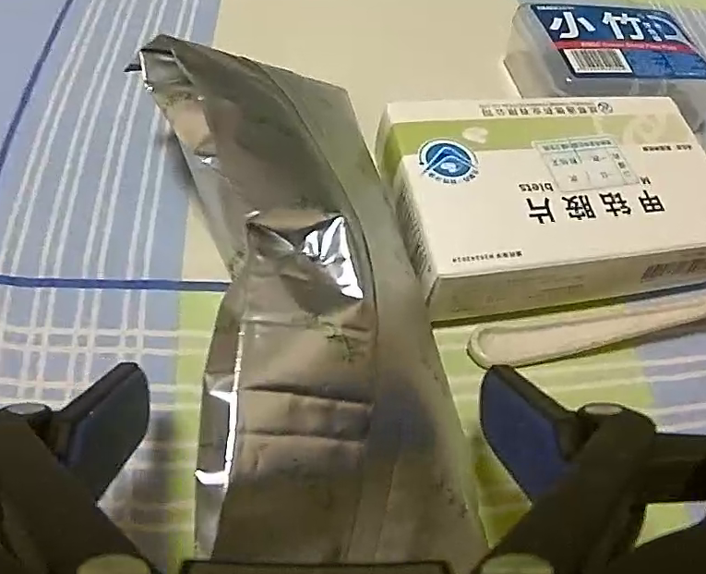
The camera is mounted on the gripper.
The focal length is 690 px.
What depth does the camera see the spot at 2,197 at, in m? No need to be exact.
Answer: ~0.21 m
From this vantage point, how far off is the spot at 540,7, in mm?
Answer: ~257 mm
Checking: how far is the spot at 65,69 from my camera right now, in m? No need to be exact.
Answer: ~0.25 m
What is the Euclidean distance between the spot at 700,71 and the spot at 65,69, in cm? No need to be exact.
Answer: ~26 cm
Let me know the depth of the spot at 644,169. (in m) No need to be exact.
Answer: ~0.22 m
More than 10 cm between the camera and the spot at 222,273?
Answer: yep
